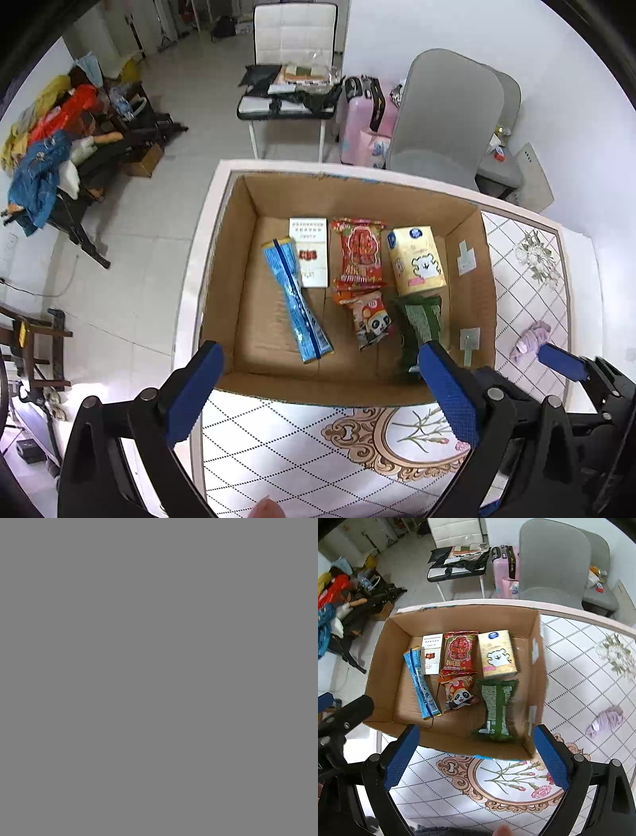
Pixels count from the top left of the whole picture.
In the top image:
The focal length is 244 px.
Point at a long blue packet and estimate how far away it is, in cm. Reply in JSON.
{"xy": [296, 305], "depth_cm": 30.4}
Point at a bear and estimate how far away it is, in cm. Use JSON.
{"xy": [415, 261], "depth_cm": 30.9}
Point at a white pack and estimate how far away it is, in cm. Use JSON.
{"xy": [310, 251], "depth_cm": 34.4}
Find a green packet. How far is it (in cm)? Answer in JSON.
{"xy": [420, 325], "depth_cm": 28.7}
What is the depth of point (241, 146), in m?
1.279
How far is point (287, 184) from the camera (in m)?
0.293
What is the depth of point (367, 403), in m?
0.212
